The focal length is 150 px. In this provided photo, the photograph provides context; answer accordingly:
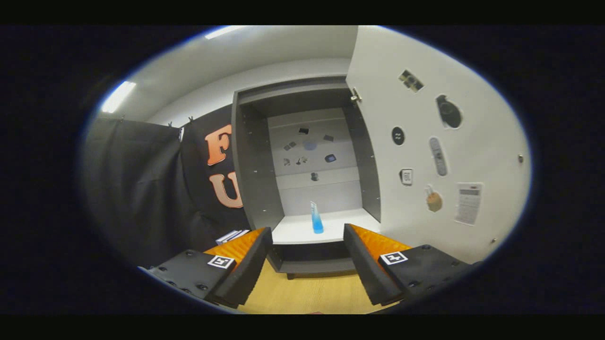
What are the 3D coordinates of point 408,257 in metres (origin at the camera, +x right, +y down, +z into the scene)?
(0.061, 0.055, 0.065)

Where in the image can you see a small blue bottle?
(316, 218)

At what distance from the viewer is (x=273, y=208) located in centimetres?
59.4

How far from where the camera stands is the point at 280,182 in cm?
70.8

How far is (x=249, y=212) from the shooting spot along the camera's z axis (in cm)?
40.5

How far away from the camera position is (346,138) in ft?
2.161

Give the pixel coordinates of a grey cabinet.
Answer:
(250, 160)

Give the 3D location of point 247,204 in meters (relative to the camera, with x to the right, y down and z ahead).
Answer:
(-0.162, 0.090, 0.405)

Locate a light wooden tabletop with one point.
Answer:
[307, 293]

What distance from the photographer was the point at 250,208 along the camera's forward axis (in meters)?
0.409

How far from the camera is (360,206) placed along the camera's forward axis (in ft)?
2.248

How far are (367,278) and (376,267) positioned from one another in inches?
0.51

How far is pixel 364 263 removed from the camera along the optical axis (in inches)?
3.24

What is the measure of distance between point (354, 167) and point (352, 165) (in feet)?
0.043

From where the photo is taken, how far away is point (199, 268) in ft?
0.177
